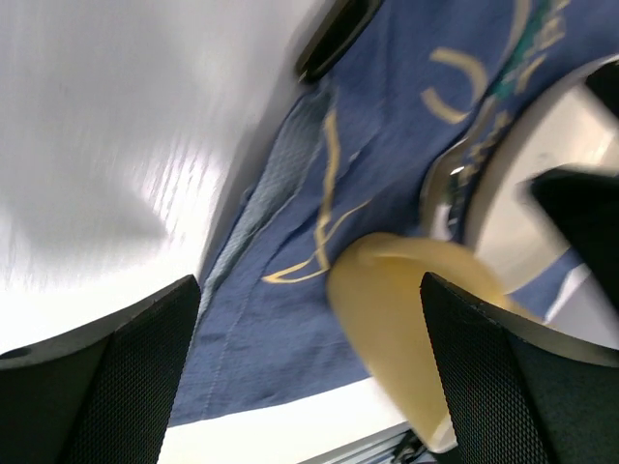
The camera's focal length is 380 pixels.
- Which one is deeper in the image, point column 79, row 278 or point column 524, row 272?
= point column 524, row 272
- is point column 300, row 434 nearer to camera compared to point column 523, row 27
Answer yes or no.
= No
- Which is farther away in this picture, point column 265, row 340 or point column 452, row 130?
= point column 265, row 340
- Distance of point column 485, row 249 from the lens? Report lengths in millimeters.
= 318
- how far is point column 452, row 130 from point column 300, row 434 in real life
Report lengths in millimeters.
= 286
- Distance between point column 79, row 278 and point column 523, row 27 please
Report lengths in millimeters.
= 241
